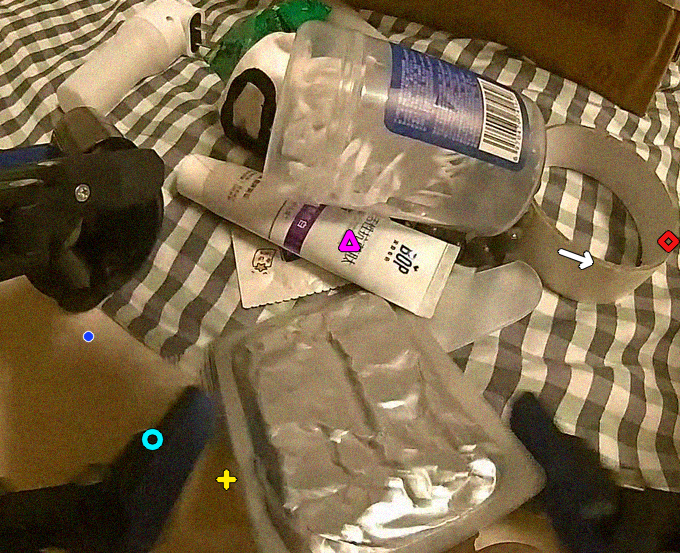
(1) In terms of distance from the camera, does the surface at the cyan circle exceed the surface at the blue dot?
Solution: Nope
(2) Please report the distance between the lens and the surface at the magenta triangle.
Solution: 14.1 cm.
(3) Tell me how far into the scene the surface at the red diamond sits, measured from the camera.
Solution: 13.2 cm.
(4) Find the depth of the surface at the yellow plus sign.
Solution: Looks like 12.1 cm.
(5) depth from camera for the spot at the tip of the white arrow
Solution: The camera is 12.8 cm from the spot at the tip of the white arrow.
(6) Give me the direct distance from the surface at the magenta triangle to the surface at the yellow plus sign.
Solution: 9.3 cm
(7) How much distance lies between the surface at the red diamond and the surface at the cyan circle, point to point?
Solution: Looks like 19.8 cm.
